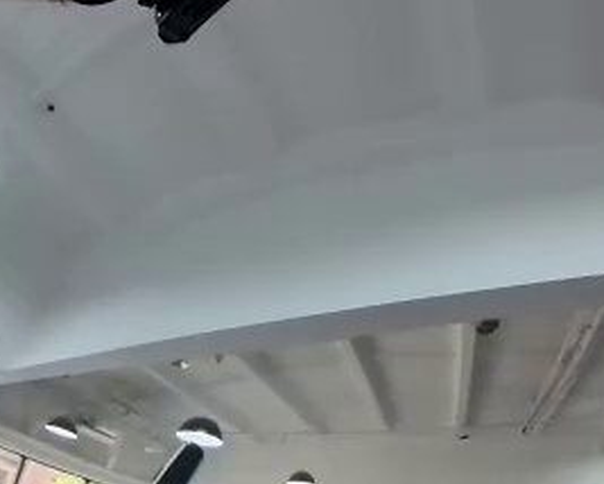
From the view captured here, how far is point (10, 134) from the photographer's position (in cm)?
247.5

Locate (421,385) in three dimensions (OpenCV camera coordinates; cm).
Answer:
(180.7, 202.2, 459.6)

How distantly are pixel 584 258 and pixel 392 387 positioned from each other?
413.3 centimetres

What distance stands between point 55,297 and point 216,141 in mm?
2054

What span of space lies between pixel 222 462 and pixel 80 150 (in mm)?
6168

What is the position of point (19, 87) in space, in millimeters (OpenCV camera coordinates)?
(-2167, -1388, 2266)

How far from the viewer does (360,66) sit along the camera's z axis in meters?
2.23

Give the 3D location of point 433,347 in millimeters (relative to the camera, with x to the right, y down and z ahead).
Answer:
(1645, 1230, 3975)

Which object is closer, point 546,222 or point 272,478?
point 546,222

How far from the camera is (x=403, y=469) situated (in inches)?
198.35

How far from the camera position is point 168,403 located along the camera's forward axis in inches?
213.38

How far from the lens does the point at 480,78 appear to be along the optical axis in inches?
84.44

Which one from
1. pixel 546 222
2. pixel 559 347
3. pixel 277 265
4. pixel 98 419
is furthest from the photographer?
pixel 98 419

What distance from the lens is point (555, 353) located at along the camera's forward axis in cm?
361.7

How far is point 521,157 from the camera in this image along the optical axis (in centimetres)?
179.9

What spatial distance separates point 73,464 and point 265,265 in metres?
5.91

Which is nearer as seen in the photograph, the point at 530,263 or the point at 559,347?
the point at 530,263

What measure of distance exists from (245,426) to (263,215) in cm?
516.1

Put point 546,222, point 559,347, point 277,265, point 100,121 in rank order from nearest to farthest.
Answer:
1. point 546,222
2. point 277,265
3. point 100,121
4. point 559,347

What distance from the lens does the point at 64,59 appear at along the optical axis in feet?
7.20

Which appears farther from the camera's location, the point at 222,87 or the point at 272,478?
the point at 272,478

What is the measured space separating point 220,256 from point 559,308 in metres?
1.78

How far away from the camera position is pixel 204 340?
1679 mm
